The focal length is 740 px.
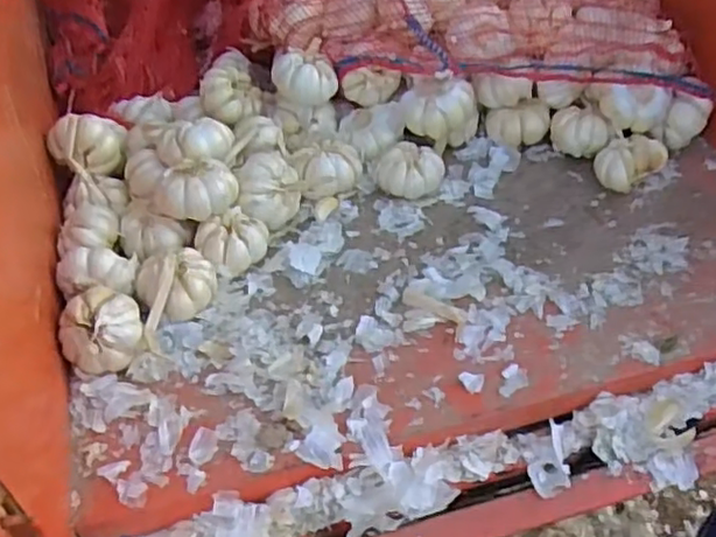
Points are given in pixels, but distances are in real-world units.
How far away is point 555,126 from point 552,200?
0.078 meters

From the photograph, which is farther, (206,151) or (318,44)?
(318,44)

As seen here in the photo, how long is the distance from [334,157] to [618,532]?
580mm

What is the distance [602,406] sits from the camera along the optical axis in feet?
1.693

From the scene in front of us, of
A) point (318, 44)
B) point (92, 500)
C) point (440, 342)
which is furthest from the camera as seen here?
point (318, 44)

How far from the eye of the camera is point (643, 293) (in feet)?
1.880

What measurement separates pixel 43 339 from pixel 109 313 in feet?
0.148

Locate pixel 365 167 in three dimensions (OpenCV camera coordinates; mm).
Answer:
(7, -92, 674)

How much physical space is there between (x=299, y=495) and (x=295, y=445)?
0.104 ft

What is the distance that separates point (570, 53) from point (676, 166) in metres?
0.145

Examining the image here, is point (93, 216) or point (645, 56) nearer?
point (93, 216)

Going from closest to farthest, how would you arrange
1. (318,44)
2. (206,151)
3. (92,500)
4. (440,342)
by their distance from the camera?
(92,500) < (440,342) < (206,151) < (318,44)

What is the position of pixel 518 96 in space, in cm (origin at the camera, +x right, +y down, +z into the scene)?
(15.1, -16.2, 69.3)

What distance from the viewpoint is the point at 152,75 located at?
2.503 feet

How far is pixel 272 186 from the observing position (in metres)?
0.623

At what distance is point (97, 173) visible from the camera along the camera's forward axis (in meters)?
0.644

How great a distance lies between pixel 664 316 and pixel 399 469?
0.236m

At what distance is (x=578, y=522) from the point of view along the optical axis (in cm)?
88.8

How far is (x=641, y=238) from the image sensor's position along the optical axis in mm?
617

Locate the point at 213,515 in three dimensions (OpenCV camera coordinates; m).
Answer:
(-0.092, 0.157, 0.470)

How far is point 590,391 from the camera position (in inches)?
20.24

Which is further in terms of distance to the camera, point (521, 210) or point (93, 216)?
point (521, 210)

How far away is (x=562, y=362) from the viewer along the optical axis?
1.730 feet
